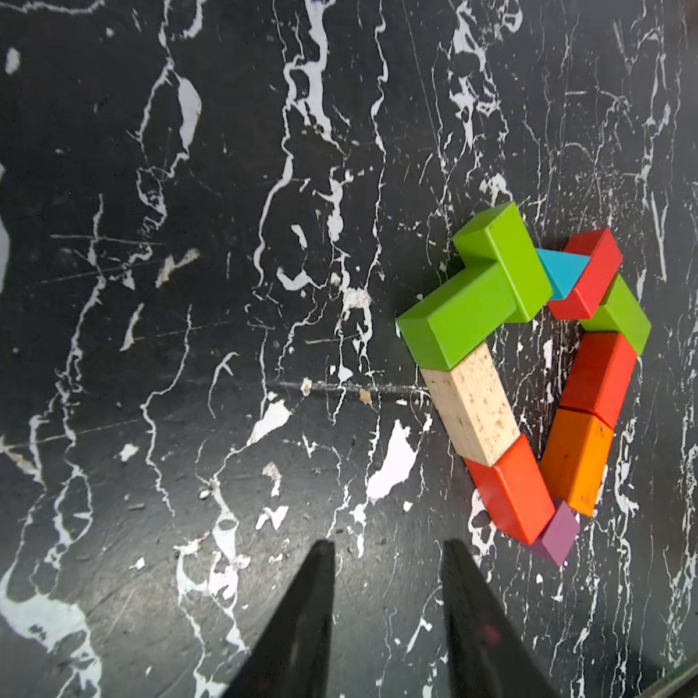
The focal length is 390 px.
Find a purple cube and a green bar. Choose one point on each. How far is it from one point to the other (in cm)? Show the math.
Purple cube: at (557, 534), depth ≈ 24.4 cm
Green bar: at (501, 259), depth ≈ 21.6 cm
Difference across the image ≈ 16.2 cm
Depth difference = 24.4 - 21.6 = 2.8 cm
Total distance = √(difference across the image² + depth difference²) = √(16.2² + 2.8²) = 16.4 cm
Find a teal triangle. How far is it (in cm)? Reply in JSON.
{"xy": [562, 272], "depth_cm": 24.4}
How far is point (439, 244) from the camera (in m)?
0.230
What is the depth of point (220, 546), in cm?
16.9
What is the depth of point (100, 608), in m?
0.147
